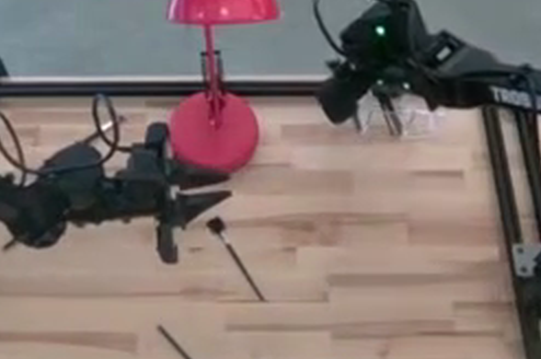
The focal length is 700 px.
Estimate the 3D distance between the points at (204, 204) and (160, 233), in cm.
8.0
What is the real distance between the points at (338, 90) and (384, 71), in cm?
7.1
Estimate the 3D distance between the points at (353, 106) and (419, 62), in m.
0.15
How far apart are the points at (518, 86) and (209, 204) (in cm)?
39.5
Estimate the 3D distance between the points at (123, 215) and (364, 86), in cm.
39.9
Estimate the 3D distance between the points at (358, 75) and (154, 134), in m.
0.32
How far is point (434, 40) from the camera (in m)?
0.88
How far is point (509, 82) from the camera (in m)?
0.79
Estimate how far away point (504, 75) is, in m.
0.80
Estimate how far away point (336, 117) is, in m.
1.00
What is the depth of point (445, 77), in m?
0.84
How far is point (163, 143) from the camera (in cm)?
92.0
